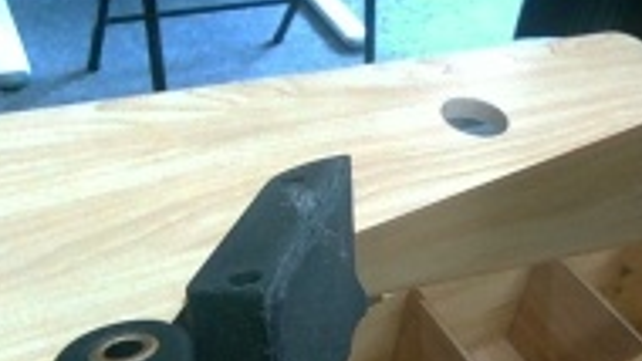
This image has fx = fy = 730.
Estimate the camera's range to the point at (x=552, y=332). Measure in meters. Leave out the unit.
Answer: 0.315
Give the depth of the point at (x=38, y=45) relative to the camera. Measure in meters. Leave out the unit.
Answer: 1.648
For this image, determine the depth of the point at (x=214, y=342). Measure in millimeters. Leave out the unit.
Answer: 77
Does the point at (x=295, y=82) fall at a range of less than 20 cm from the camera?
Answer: no
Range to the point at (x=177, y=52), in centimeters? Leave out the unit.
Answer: 166.3
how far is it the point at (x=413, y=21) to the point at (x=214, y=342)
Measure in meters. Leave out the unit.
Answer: 1.913
